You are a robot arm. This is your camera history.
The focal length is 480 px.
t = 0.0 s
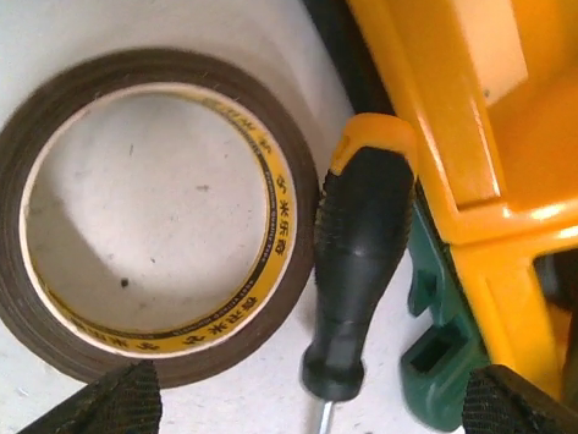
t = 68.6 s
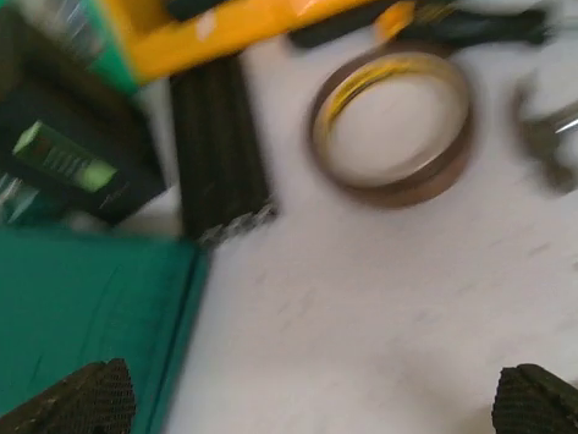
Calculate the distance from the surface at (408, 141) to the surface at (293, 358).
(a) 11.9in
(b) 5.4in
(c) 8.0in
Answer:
(b)
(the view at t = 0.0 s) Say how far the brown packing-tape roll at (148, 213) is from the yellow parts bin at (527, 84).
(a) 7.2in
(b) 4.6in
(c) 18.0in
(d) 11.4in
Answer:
(a)
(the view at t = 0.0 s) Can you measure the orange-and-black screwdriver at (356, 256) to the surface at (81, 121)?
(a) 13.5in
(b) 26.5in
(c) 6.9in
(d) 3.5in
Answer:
(d)
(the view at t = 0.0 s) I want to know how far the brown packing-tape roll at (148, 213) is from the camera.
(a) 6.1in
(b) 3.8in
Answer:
(a)
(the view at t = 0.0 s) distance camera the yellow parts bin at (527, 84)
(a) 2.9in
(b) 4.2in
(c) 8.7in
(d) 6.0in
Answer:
(c)
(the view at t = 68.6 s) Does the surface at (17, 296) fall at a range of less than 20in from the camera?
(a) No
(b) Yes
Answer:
(b)
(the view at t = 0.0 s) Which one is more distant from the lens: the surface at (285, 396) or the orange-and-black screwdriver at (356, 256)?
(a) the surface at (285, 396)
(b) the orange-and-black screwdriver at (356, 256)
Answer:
(a)
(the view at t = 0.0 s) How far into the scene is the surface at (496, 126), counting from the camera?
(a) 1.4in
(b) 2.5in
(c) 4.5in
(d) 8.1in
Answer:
(d)
